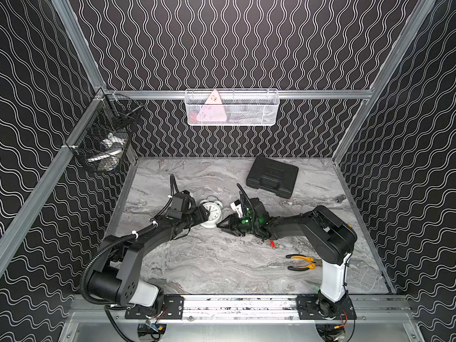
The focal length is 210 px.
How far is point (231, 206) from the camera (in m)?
0.92
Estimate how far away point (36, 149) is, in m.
0.62
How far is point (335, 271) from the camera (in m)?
0.56
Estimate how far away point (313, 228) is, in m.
0.54
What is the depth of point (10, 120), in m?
0.55
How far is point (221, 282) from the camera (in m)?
0.82
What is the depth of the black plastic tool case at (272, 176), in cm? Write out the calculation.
Real span ≈ 23.0 cm
Opposite edges: (250, 169), (294, 183)
Span in the image = √((294 - 250)² + (183 - 169)²) = 46 px
Distance from the camera = focal length × real span / span in the image = 210 × 23.0 / 46 = 105.0 cm
